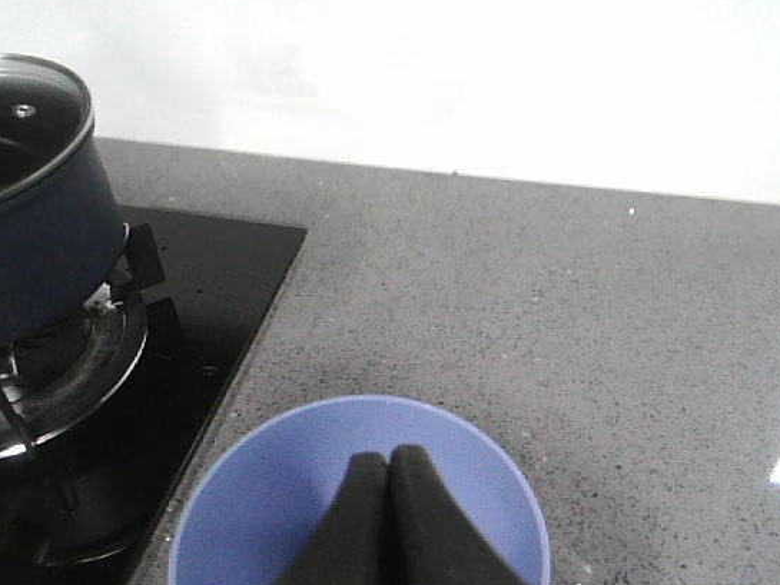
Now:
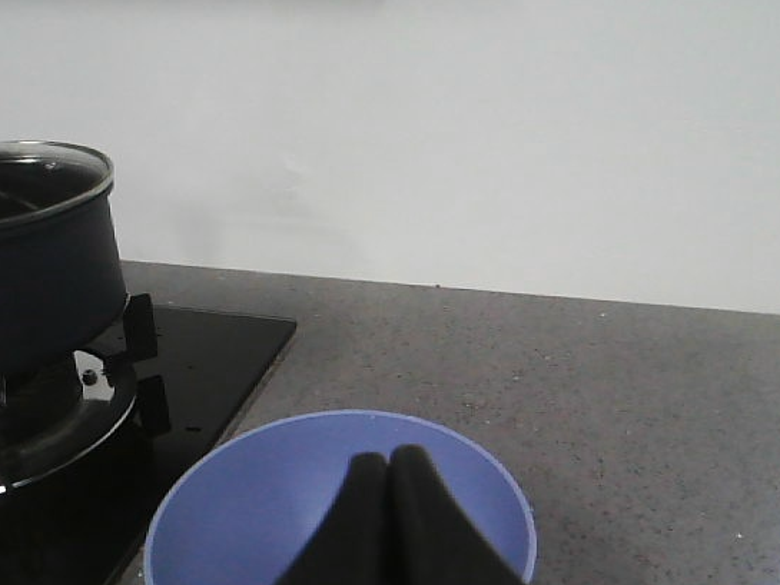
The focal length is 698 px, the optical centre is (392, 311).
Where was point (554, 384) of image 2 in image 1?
[574, 305]
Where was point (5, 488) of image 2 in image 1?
[26, 446]
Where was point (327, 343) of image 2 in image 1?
[338, 254]
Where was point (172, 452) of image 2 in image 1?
[189, 396]
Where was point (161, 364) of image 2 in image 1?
[169, 286]
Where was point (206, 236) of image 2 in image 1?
[204, 116]
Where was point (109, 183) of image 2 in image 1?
[89, 126]
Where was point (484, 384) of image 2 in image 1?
[502, 306]
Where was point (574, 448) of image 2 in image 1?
[591, 388]
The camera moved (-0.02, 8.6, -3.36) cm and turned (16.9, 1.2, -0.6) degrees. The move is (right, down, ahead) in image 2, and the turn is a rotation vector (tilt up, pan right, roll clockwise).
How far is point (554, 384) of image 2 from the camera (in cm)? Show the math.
Match in image 1: (574, 305)
Lens distortion: small
With the camera's turn undone = (574, 305) rotated by (-16.9, -1.2, 0.6) degrees = (565, 518)
Disparity in y = 518 - 384 = 134 px
Pixels from centre = 518 - 311 = 207 px
Depth = (focal length * move down - pixels from centre * move ahead) / disparity = (698 * 8.6 - 207 * (-3.36)) / 134 = (6002.8 - (-695.52)) / 134 = 6698.32 / 134 = 50.0 cm
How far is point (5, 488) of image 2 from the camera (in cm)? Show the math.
Match in image 1: (26, 446)
Lens distortion: small
With the camera's turn undone = (26, 446) rotated by (-16.9, -1.2, 0.6) degrees = (-37, 678)
Disparity in y = 678 - 488 = 190 px
Pixels from centre = 678 - 311 = 367 px
Depth = (focal length * move down - pixels from centre * move ahead) / disparity = (698 * 8.6 - 367 * (-3.36)) / 190 = (6002.8 - (-1233.12)) / 190 = 7235.92 / 190 = 38.1 cm
